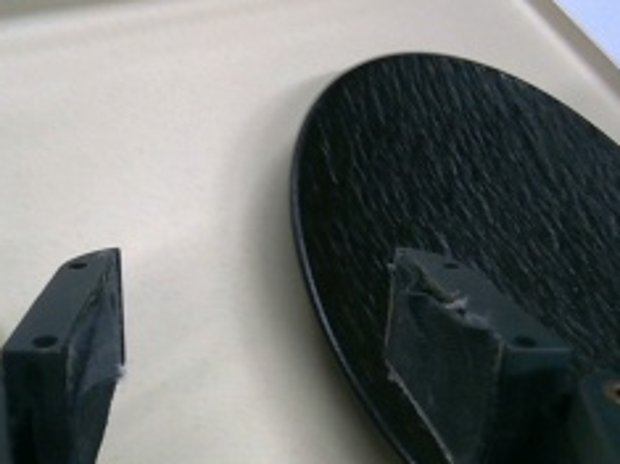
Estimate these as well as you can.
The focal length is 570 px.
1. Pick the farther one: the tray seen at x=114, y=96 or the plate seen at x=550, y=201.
plate
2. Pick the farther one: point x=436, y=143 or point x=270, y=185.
point x=436, y=143
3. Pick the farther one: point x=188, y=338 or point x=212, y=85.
point x=212, y=85
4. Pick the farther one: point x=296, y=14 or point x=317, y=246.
point x=296, y=14
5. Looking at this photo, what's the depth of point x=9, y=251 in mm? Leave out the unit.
153
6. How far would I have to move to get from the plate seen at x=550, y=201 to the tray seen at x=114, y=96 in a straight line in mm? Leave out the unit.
193
